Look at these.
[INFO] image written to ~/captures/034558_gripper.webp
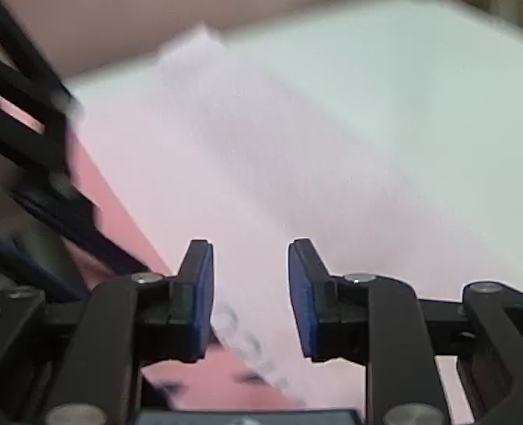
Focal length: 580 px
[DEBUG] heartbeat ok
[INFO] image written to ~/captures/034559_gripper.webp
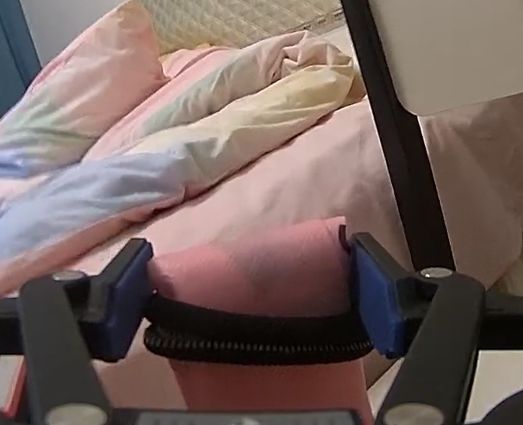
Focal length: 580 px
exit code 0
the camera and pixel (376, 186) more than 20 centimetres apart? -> yes
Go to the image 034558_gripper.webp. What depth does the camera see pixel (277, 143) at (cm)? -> 31.3
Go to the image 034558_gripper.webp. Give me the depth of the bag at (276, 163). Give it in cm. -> 30.2
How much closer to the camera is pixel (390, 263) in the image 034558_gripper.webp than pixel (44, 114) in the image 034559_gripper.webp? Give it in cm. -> 73.5
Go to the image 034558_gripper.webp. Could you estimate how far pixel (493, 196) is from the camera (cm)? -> 27.8
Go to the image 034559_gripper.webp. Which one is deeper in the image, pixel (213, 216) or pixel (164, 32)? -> pixel (164, 32)
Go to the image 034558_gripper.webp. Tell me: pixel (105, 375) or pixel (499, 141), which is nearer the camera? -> pixel (105, 375)
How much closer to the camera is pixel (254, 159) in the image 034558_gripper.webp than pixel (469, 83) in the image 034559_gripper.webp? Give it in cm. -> 9.7
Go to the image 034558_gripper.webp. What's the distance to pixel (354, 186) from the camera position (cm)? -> 28.6
